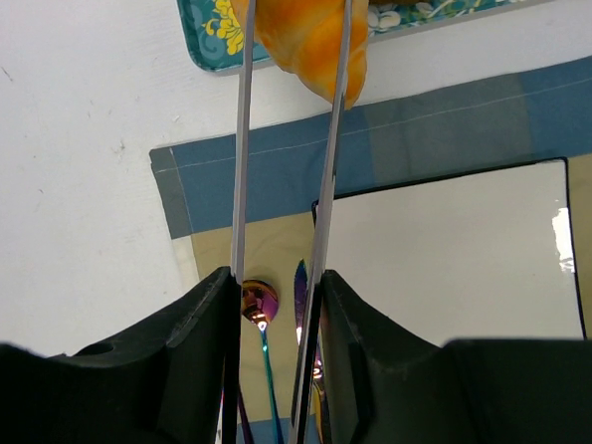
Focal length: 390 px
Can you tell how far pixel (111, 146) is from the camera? about 14.4 inches
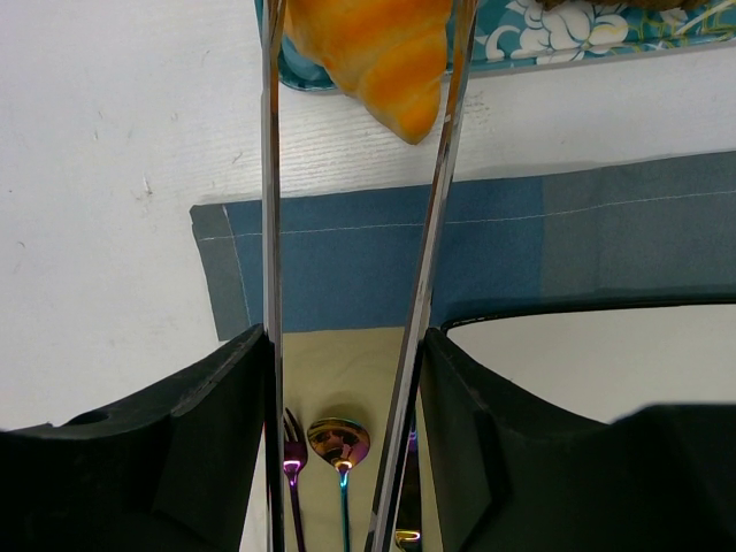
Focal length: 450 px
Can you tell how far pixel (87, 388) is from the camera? about 12.0 inches
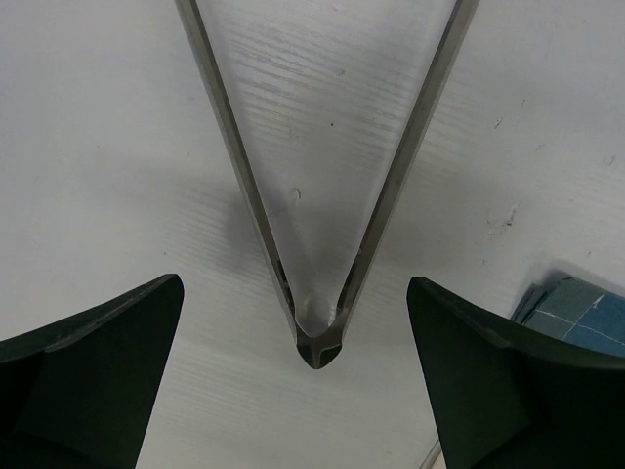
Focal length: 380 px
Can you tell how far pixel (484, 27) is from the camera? about 5.8 inches
